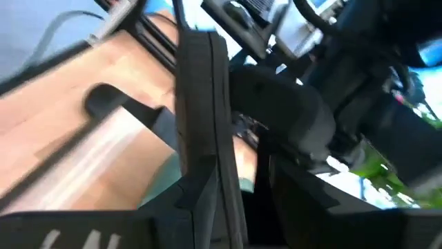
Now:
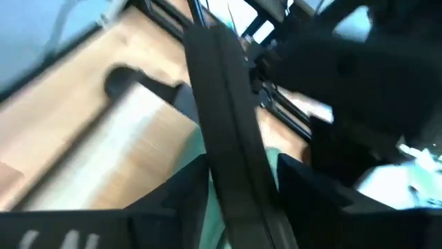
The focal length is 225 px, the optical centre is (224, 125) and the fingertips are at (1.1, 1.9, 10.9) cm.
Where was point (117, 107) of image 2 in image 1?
[98, 127]
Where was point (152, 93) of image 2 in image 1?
[133, 116]
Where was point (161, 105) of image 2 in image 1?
[141, 129]
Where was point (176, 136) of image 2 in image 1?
[152, 161]
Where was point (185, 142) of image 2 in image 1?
[161, 167]
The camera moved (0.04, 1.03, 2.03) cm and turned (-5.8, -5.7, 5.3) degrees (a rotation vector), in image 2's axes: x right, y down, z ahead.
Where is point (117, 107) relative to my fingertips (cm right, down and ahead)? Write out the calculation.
Same point in image 1: (98, 127)
Lens distortion: small
Without the rotation = (98, 127) rotated by (5.8, 5.7, -5.3) degrees = (125, 115)
Shift in x = 125 - 117 = 8 px, too small to triangulate
Depth ~ 29.7 cm
Right of the camera = (x - centre x) * depth / focal length = (117 - 224) * 29.7 / 225 = -14.1 cm
Down from the camera = (y - centre y) * depth / focal length = (107 - 125) * 29.7 / 225 = -2.4 cm
Offset = (right, down, depth) - fingertips = (-14.1, -2.4, 29.7) - (1.1, 1.9, 10.9) = (-15.2, -4.3, 18.8) cm
Between the fingers? no
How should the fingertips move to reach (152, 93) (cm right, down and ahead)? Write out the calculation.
Same point in image 1: (133, 116)
Lens distortion: small
Without the rotation = (133, 116) rotated by (5.8, 5.7, -5.3) degrees = (156, 101)
Shift in y = 101 - 93 = 8 px, too small to triangulate
Depth ~ 32.7 cm
Right of the camera = (x - centre x) * depth / focal length = (152 - 224) * 32.7 / 225 = -10.5 cm
Down from the camera = (y - centre y) * depth / focal length = (93 - 125) * 32.7 / 225 = -4.7 cm
Offset = (right, down, depth) - fingertips = (-10.5, -4.7, 32.7) - (1.1, 1.9, 10.9) = (-11.6, -6.6, 21.8) cm
Between the fingers? no
